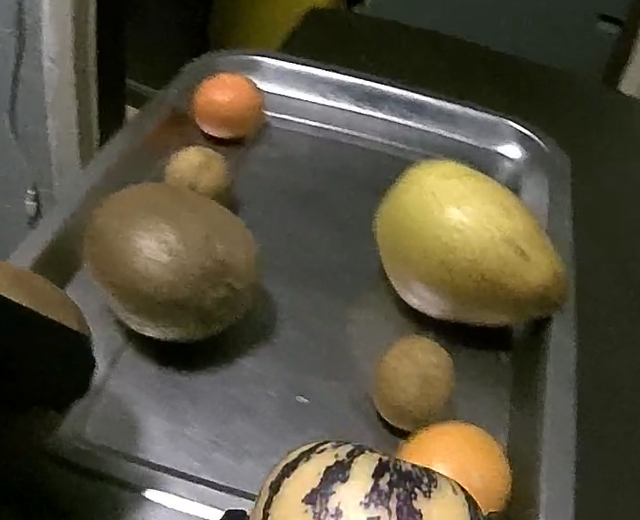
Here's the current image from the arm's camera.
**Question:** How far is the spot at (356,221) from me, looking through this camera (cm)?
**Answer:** 29.4 centimetres.

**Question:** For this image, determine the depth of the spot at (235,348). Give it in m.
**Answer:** That's 0.233 metres.

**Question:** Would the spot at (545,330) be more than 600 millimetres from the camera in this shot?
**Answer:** no

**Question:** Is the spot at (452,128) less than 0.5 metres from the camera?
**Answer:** yes

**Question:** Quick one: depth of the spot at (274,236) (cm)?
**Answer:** 28.1 centimetres from the camera.

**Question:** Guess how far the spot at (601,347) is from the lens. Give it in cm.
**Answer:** Approximately 26.0 centimetres.

